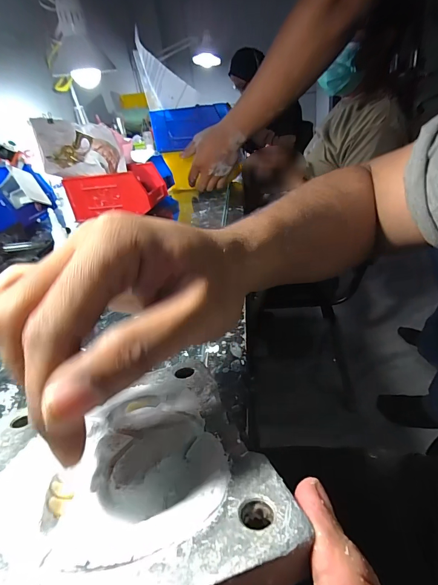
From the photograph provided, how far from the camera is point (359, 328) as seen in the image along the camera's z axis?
1354 mm

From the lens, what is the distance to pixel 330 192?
296 mm

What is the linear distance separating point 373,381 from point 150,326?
4.206 ft

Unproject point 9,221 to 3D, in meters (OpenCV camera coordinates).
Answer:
(-0.369, -0.124, 0.596)

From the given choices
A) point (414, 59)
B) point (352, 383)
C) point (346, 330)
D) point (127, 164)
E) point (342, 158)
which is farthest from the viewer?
point (414, 59)

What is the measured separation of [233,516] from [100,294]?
8.9 cm

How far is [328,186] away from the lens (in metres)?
0.303

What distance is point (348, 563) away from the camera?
9.9cm

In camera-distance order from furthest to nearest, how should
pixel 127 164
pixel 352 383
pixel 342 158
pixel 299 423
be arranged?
pixel 352 383
pixel 299 423
pixel 342 158
pixel 127 164

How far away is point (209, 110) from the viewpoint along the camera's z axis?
721 mm

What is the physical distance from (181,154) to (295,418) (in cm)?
88.1

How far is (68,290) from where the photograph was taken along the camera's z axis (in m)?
0.118

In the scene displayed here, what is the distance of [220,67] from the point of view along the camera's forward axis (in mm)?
2124

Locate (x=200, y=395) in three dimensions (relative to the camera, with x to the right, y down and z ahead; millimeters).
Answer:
(-10, 55, 180)

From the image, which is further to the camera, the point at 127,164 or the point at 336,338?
the point at 336,338

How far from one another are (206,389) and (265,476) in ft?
0.214

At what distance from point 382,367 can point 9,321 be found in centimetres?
135.9

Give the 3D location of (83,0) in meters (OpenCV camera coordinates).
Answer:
(-0.583, -1.250, 1.454)

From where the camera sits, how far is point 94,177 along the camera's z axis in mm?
615

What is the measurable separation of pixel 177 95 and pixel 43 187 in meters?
0.336

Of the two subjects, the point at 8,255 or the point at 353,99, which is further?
the point at 353,99

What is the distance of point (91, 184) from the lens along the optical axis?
0.622 meters

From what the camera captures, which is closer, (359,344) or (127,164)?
(127,164)
